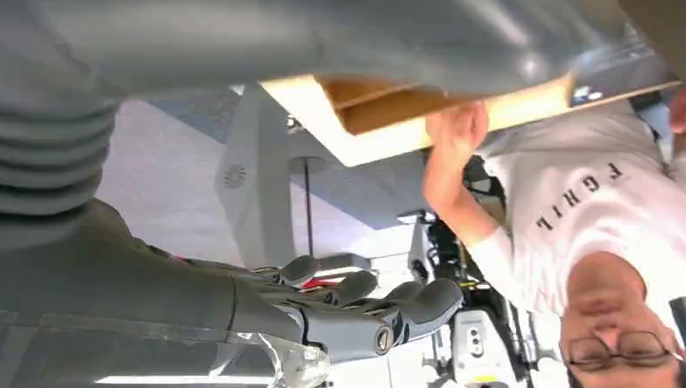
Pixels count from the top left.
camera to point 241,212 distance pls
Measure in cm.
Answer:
129.9
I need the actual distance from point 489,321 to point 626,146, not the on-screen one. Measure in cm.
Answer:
117.9
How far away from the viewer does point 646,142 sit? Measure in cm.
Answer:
77.1
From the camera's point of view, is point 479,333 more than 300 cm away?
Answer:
no
